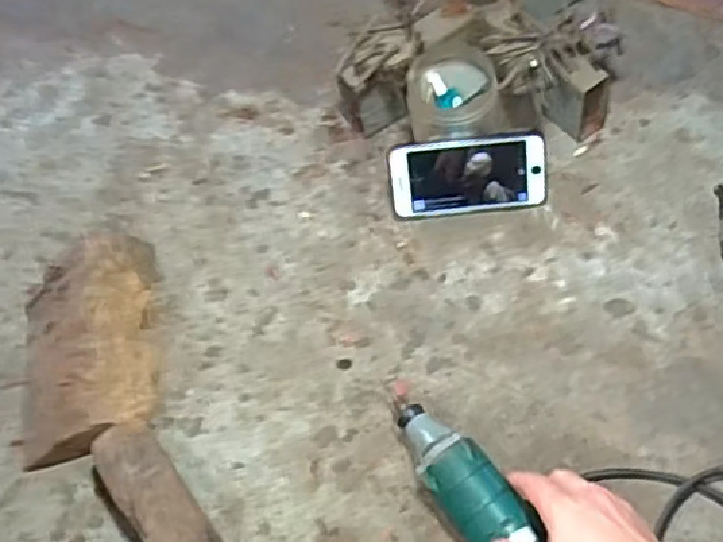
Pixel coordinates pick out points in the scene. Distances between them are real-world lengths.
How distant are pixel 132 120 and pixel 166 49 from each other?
5.24 inches

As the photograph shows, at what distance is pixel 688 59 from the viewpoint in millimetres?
922

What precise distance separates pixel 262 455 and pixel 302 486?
0.153 feet

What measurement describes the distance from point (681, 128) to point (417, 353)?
413 millimetres

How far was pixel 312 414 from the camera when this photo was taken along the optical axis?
2.353ft

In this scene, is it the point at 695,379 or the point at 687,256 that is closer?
the point at 695,379

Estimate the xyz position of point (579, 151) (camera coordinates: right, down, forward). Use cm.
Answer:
(24.4, -13.3, 85.8)

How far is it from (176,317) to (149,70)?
15.35 inches

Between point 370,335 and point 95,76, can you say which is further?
point 95,76

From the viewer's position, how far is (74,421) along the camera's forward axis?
2.297 ft

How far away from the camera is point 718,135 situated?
33.62 inches

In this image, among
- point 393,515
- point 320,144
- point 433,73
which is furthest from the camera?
point 320,144

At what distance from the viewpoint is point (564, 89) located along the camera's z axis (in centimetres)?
82.7

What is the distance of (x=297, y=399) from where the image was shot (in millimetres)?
727

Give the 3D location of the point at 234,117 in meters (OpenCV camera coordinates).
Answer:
(-0.147, -0.182, 0.958)

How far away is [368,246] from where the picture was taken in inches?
32.34

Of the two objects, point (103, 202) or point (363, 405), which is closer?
point (363, 405)

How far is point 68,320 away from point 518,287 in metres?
0.421

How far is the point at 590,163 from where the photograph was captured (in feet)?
2.808

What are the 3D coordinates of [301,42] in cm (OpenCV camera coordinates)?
(-7.3, -29.2, 101.8)

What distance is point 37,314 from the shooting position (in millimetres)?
822

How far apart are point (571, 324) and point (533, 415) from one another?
0.101m

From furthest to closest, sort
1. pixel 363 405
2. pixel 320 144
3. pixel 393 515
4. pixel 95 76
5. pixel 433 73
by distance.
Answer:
pixel 95 76 > pixel 320 144 > pixel 433 73 > pixel 363 405 > pixel 393 515
